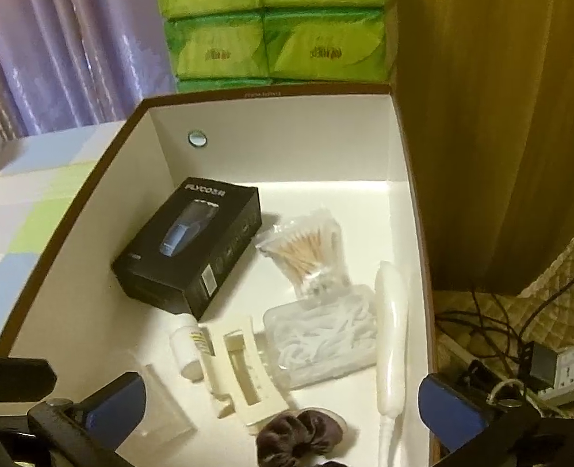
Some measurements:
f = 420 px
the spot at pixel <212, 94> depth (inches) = 15.8
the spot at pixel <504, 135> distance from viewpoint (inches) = 24.1
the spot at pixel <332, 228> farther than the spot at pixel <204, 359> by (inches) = 3.6
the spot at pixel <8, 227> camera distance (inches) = 19.2
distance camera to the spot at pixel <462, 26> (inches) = 19.7
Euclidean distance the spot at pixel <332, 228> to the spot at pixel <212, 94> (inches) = 6.8
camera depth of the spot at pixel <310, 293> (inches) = 13.1
